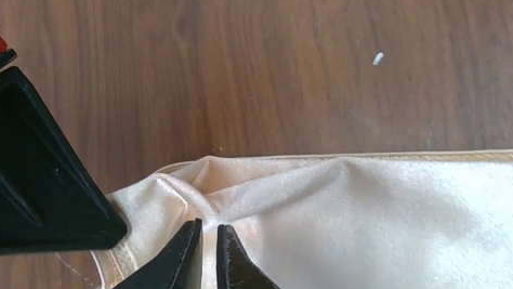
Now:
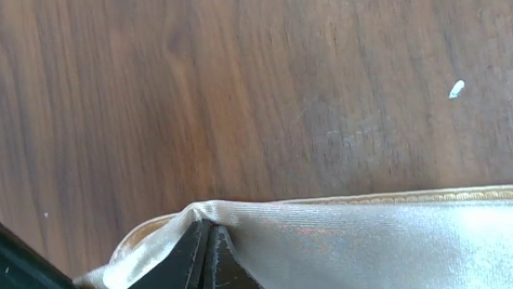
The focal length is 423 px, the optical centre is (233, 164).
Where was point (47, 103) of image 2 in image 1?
[77, 72]
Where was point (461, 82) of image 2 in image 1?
[381, 54]
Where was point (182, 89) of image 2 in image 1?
[184, 60]
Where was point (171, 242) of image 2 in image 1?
[166, 175]
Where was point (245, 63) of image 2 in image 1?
[232, 40]
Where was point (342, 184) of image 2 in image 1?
[296, 129]
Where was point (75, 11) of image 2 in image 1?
[107, 1]
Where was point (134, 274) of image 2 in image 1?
[135, 200]
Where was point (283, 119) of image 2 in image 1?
[256, 82]
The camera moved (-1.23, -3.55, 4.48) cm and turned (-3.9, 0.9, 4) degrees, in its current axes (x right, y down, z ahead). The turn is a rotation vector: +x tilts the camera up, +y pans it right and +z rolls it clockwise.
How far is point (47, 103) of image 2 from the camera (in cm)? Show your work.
Same point in image 1: (77, 72)
Lens distortion: small
Without the rotation = (77, 72) rotated by (3.9, -0.9, -4) degrees = (60, 52)
Parallax in y = 52 - 103 = -51 px
Pixels from centre = 52 - 164 = -112 px
Depth = (focal length * move down - pixels from centre * move ahead) / parallax = (423 * (-3.55) - (-112) * 4.48) / (-51) = (-1501.65 - (-501.76)) / (-51) = -999.89 / (-51) = 19.6 cm
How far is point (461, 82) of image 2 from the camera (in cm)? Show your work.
Same point in image 1: (381, 54)
Lens distortion: small
Without the rotation = (381, 54) rotated by (3.9, -0.9, -4) degrees = (367, 13)
Parallax in x = 367 - 461 = -94 px
Pixels from centre = 367 - 233 = 134 px
Depth = (focal length * move right - pixels from centre * move ahead) / parallax = (423 * (-1.23) - 134 * 4.48) / (-94) = (-520.29 - 600.32) / (-94) = -1120.61 / (-94) = 11.9 cm
